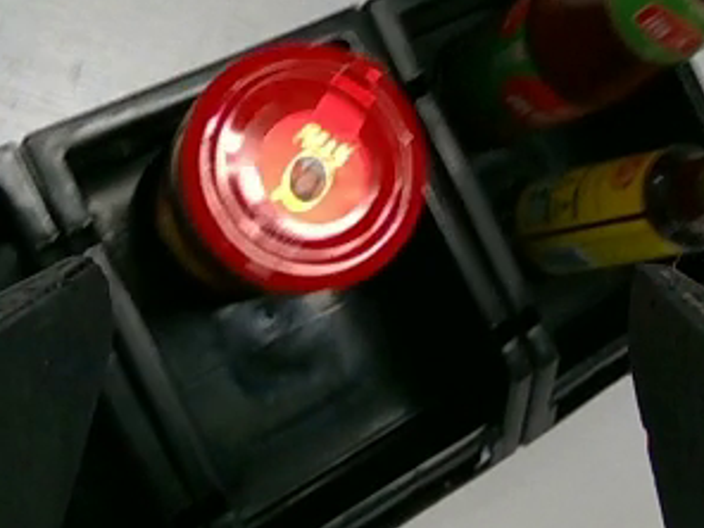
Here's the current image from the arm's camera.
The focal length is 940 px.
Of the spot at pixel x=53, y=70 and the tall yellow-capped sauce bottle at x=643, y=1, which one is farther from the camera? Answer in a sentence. When the tall yellow-capped sauce bottle at x=643, y=1 and the spot at pixel x=53, y=70 are compared by camera distance, the farther is the spot at pixel x=53, y=70.
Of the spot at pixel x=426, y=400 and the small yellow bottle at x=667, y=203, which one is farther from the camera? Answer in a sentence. When the small yellow bottle at x=667, y=203 and the spot at pixel x=426, y=400 are compared by camera distance, the farther is the spot at pixel x=426, y=400.
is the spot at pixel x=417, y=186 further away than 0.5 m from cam Nope
